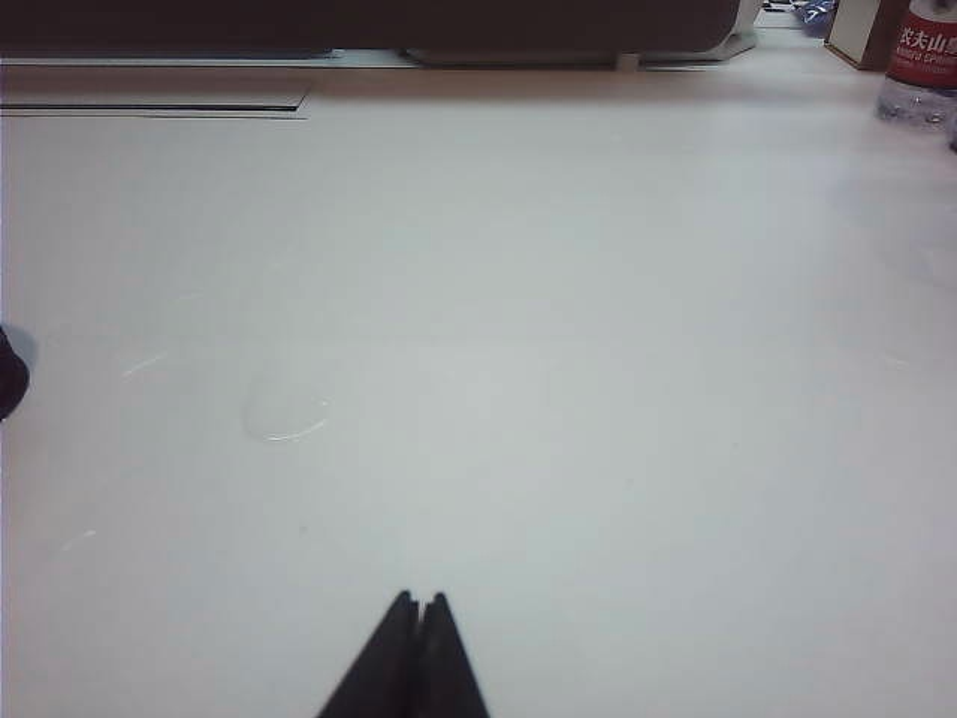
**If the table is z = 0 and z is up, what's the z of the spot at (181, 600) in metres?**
0.000 metres

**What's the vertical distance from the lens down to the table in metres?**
0.209 metres

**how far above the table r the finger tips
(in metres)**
0.121 metres

